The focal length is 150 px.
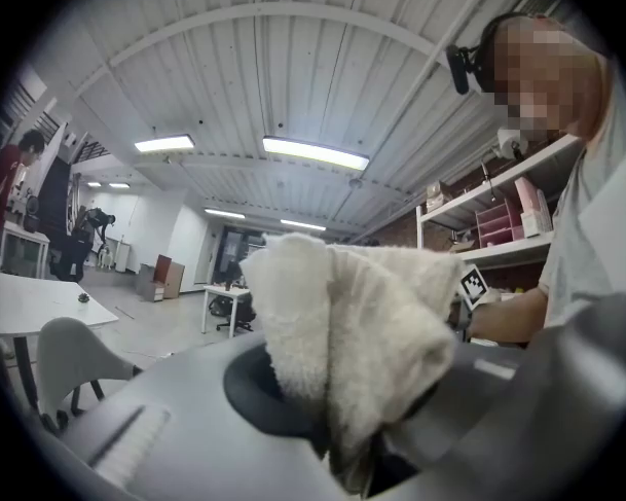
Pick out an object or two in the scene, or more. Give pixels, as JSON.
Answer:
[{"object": "cloth", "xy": [348, 345]}]

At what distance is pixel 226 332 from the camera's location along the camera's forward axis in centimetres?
231.3

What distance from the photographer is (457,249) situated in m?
0.984

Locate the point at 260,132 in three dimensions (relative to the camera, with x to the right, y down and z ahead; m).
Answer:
(-0.713, -1.557, 1.693)

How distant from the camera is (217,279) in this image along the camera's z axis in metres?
2.498

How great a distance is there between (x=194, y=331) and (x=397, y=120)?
393.5 cm

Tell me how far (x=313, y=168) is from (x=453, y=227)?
2127mm

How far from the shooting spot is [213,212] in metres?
3.727

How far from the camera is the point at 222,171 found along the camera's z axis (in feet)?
8.622

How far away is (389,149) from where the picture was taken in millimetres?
1645

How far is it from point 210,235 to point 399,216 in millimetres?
5676

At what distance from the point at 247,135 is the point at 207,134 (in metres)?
0.663

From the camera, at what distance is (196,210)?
3862 millimetres

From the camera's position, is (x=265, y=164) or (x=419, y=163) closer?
(x=419, y=163)

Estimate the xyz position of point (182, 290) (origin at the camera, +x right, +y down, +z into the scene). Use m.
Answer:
(-3.768, 1.173, 3.692)

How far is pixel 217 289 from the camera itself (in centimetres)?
220.8

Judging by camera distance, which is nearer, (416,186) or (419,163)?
(419,163)

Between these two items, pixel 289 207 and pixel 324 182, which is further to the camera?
pixel 289 207
